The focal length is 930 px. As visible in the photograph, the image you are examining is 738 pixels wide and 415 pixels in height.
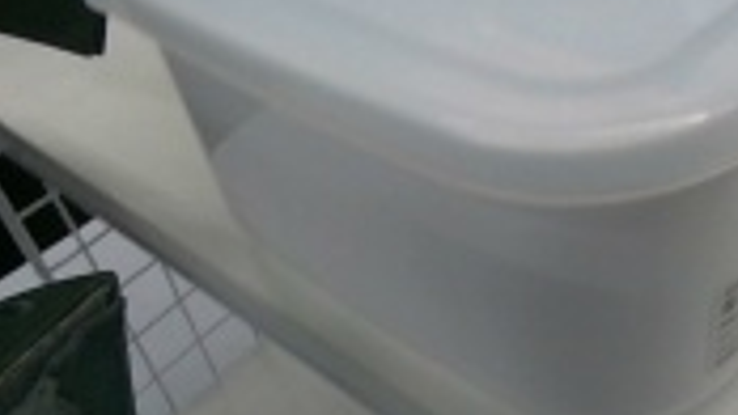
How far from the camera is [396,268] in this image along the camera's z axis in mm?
149

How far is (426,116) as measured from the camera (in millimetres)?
113

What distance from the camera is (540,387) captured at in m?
0.139

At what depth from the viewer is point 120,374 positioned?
0.284 ft

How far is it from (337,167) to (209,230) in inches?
2.63

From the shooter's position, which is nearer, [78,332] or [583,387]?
[78,332]

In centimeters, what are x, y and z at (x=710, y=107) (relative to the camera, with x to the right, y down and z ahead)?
(3.9, -1.2, 10.3)

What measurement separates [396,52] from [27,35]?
11.0cm

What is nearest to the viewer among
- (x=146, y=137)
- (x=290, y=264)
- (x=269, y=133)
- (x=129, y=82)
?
(x=269, y=133)

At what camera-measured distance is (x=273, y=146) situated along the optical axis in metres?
0.158

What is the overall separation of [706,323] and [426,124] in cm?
5.1

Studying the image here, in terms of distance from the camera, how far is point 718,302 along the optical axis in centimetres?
12.6

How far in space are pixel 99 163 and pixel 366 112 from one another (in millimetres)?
130

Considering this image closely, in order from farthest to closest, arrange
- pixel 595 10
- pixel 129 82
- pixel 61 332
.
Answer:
pixel 129 82, pixel 595 10, pixel 61 332

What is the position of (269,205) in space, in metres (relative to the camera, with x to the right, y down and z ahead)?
(-0.018, 0.000, 0.174)

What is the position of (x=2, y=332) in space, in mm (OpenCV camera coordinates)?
(-30, 10, 80)

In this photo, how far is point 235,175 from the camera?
17.9 cm

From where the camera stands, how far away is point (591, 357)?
0.426 ft

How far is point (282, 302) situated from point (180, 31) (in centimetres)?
5.9

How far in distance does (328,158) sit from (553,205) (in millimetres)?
47

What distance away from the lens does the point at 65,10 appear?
0.653 ft

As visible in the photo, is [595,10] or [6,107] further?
[6,107]

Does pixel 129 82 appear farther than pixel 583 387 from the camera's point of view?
Yes
